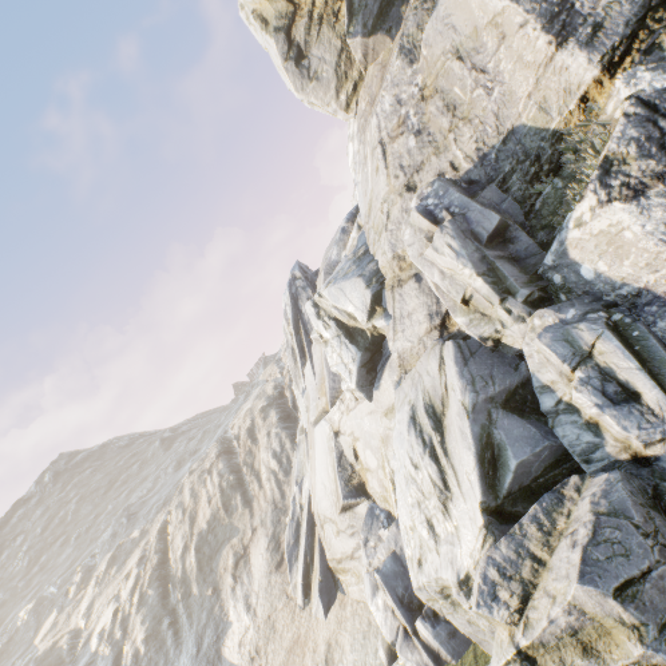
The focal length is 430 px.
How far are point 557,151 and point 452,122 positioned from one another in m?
3.63

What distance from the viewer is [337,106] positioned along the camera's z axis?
18.1 meters

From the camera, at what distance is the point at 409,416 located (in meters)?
11.4

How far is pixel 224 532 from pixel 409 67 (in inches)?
1205

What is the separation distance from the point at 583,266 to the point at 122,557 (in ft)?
172

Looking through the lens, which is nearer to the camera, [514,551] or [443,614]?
[514,551]

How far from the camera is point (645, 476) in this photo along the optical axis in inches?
242

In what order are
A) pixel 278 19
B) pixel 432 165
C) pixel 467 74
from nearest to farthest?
pixel 467 74 < pixel 432 165 < pixel 278 19

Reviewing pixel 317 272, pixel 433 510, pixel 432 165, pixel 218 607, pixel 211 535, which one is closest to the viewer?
pixel 433 510

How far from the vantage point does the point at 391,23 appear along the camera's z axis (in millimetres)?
14048

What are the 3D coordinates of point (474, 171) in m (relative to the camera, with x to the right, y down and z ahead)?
(3.46, -3.92, 10.57)

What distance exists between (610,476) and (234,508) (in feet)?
101

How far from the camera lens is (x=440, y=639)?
418 inches

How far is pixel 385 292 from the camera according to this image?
14077 mm

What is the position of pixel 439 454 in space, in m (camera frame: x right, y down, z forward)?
(2.47, 2.83, 9.84)

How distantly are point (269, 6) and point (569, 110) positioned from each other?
13324 millimetres

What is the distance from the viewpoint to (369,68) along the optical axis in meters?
16.3

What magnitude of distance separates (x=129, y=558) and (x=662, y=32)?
53451 mm

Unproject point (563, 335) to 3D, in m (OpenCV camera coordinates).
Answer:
(4.10, 0.05, 7.57)

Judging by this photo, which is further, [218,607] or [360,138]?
[218,607]

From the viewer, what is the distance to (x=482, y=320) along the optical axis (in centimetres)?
937

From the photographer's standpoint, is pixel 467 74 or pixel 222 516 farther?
pixel 222 516

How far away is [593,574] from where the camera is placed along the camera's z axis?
189 inches
